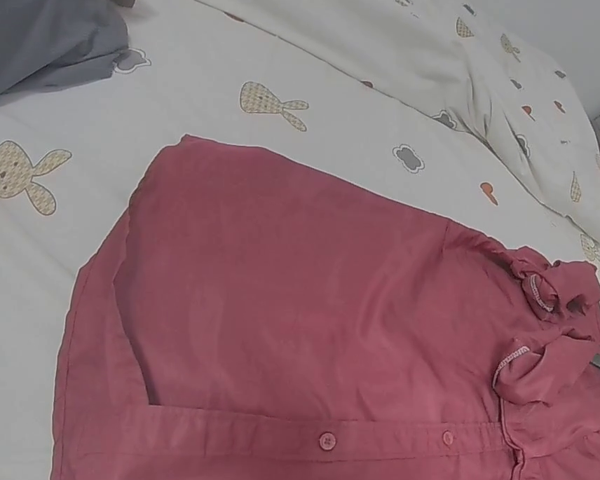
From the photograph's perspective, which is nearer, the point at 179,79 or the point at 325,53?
the point at 179,79

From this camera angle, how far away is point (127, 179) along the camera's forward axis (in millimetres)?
304

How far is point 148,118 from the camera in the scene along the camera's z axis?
348 millimetres

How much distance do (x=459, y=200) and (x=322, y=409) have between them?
0.343 metres

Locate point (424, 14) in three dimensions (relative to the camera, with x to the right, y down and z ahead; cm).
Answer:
(21.2, -46.4, 66.8)

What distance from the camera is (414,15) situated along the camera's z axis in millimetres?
515

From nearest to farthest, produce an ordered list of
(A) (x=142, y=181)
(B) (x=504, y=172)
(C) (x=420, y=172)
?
(A) (x=142, y=181) < (C) (x=420, y=172) < (B) (x=504, y=172)

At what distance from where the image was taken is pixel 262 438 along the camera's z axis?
21.0 centimetres

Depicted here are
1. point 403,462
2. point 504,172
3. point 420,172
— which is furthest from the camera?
point 504,172

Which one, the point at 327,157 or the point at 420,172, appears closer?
the point at 327,157

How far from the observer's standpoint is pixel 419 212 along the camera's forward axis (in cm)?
37.5

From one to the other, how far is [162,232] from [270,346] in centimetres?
11.3

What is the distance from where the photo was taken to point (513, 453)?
0.263m

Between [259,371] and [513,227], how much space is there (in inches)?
16.95

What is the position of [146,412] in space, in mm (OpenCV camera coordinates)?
(-93, 91, 195)

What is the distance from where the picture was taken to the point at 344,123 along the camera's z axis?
0.451 meters

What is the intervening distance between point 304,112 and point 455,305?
277 mm

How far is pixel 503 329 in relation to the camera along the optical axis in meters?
0.351

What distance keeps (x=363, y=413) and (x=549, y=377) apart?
20.6 centimetres

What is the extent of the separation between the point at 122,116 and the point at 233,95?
0.118 meters

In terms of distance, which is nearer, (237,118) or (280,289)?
(280,289)

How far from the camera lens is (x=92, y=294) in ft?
0.741

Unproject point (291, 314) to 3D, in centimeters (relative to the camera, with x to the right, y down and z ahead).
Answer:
(-0.8, 5.5, 27.4)
